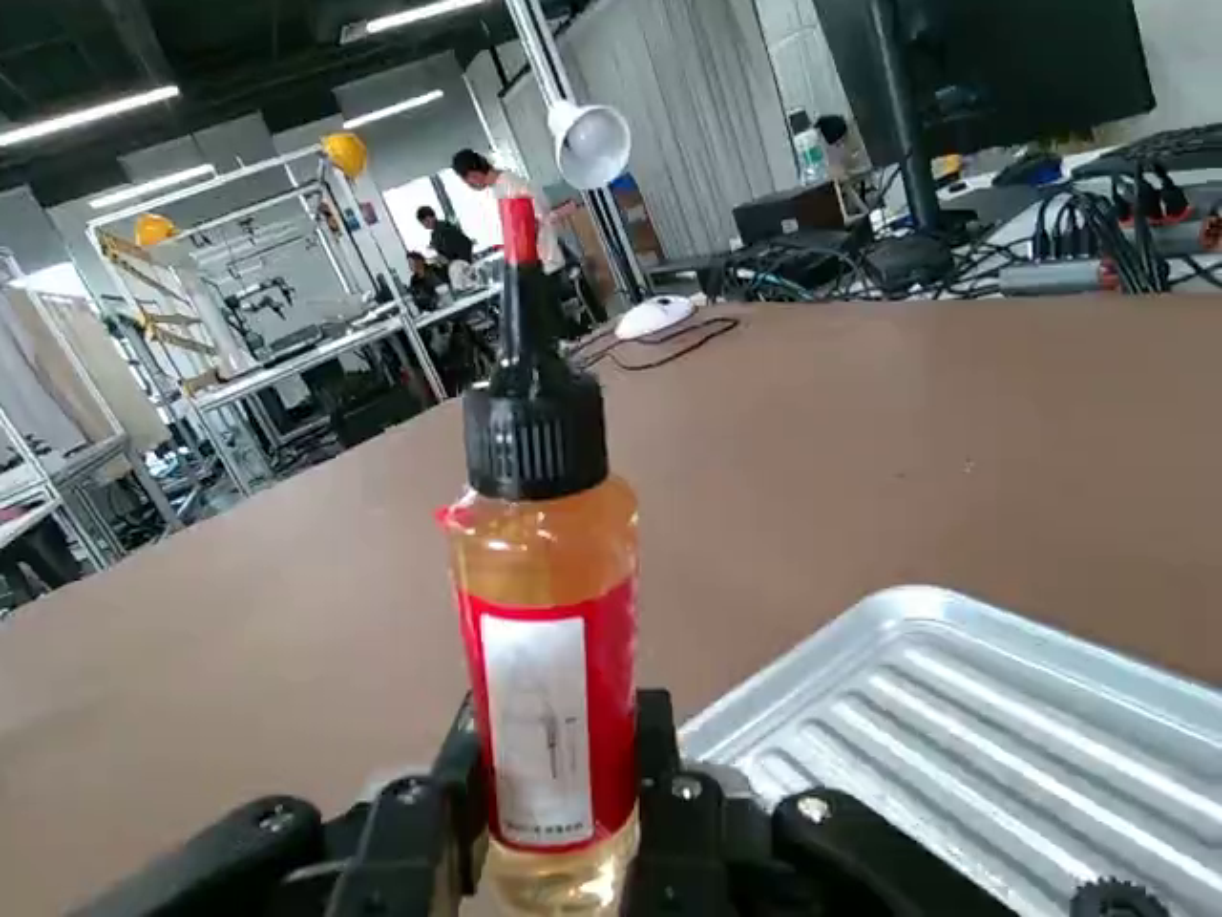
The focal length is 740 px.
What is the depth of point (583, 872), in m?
0.125
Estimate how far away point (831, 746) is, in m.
0.278
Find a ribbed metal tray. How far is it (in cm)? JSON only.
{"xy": [1051, 763], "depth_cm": 23.8}
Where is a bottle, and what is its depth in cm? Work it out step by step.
Position in the image: (541, 530)
Opposite edges: (451, 556), (636, 556)
Apparent size = 636 - 451 = 185 px
Physical size ≈ 2.9 cm
Distance from the camera = focal length × physical size / apparent size = 740 × 2.9 / 185 = 11.6 cm
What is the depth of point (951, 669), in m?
0.290
